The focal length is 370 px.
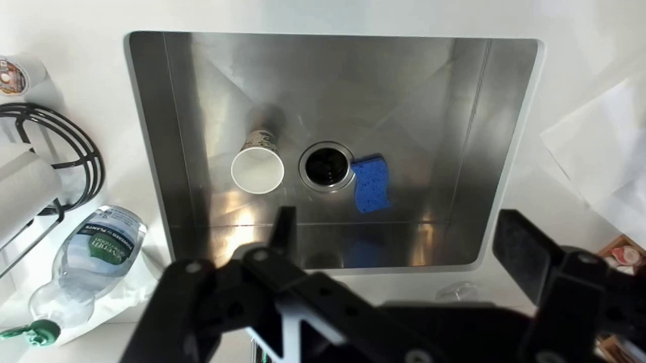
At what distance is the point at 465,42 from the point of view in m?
0.657

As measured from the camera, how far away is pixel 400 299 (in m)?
0.768

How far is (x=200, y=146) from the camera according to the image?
28.15 inches

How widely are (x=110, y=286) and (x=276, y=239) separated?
47.4 centimetres

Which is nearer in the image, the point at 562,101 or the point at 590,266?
the point at 590,266

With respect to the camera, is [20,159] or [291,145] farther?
[291,145]

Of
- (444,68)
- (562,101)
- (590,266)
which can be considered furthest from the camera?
(444,68)

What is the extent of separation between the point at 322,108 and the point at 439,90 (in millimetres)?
222

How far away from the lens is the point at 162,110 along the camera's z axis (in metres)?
0.607

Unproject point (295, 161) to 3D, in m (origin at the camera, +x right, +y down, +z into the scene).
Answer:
(-0.061, -0.045, 0.746)

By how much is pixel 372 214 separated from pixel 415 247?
11.8cm

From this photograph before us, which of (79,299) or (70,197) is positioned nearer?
(79,299)

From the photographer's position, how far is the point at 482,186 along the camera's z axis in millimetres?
697

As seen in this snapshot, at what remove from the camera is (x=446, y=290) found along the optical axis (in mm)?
762

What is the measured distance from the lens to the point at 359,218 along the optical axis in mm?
823

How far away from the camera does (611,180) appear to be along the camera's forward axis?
0.614m

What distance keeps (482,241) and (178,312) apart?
70.0cm

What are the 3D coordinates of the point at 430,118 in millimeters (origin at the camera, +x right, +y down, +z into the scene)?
(203, -127, 721)

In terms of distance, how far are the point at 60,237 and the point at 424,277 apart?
643mm

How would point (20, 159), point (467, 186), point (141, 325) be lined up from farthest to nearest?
point (467, 186) > point (20, 159) > point (141, 325)

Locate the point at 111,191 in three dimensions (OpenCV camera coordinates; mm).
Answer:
(-323, 12, 559)

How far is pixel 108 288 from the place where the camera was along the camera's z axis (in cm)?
49.6

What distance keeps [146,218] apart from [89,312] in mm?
151
